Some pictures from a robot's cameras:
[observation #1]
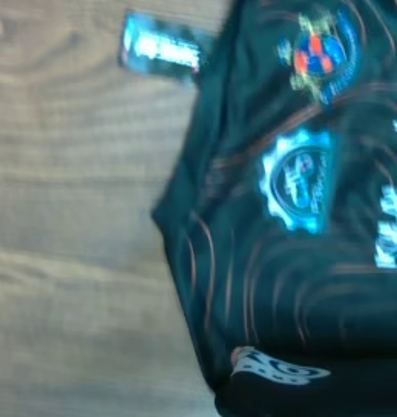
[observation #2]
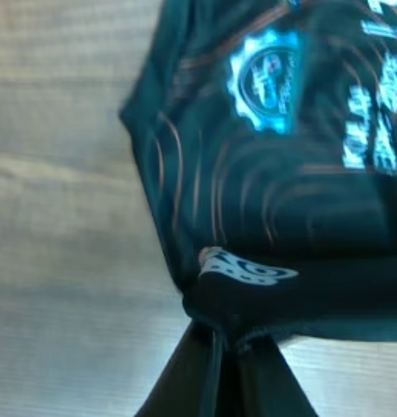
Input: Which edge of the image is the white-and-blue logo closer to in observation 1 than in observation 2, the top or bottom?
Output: Bottom
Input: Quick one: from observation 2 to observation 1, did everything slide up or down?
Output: Down
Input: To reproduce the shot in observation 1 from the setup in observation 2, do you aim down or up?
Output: Up
